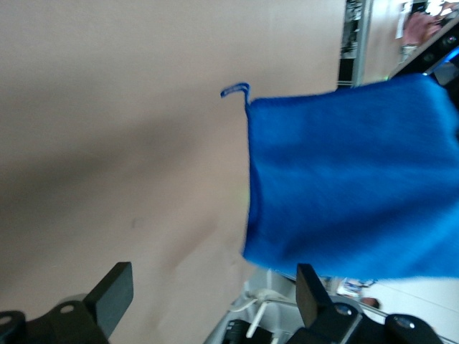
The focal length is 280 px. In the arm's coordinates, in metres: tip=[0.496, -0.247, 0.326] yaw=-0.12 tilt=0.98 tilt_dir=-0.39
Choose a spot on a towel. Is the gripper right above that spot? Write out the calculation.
Towel: pixel (351, 180)
Going straight down, the gripper lands at: (5, 181)
Error right in the image: about 0.090 m
Error up in the image: about 0.046 m
Image right, in the arm's axes = (cos(yaw), sin(yaw)) = (cos(-0.12), sin(-0.12)) = (0.993, -0.120)
Image up, in the arm's axes = (-sin(yaw), cos(yaw)) = (0.120, 0.993)
Move = error right * image right + error up * image up = 0.090 * (0.993, -0.120) + 0.046 * (0.120, 0.993) = (0.095, 0.035) m
Target = tip + move = (0.496, -0.247) + (0.095, 0.035) = (0.591, -0.212) m
Length of the move = sqrt(0.095^2 + 0.035^2) = 0.101 m
Lined up (within 0.02 m)? 0.101 >= 0.02, so no
